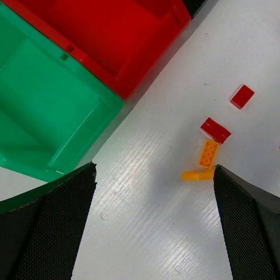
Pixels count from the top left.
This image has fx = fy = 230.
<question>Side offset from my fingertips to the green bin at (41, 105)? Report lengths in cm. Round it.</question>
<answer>15 cm to the left to line up with the green bin at (41, 105).</answer>
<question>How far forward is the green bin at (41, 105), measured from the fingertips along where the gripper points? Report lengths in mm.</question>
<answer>137 mm.</answer>
